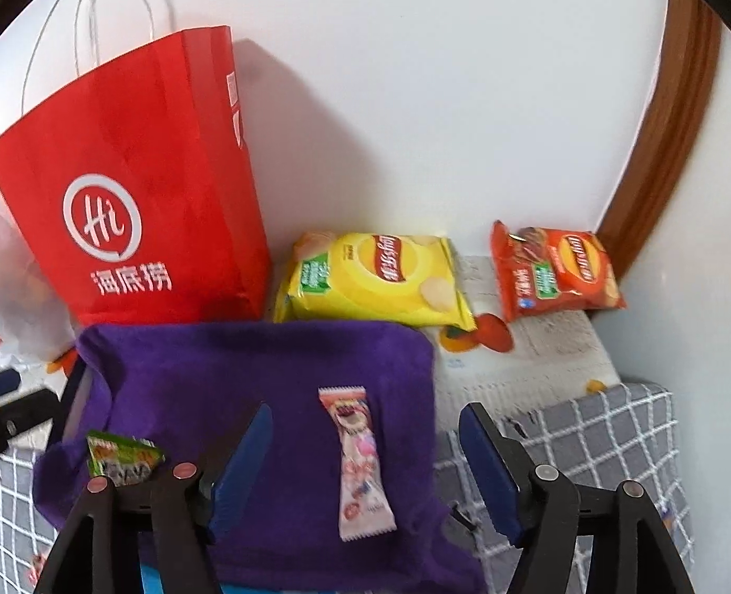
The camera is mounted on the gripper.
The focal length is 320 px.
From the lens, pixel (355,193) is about 328 mm away.
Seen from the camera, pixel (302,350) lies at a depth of 274 mm.
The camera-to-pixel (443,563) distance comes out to 145 mm.
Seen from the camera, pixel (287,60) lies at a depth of 217 mm.
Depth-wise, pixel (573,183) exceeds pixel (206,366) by 61 mm.
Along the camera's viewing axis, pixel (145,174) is 170 mm out.
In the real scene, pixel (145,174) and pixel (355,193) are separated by 210 mm, point to point.
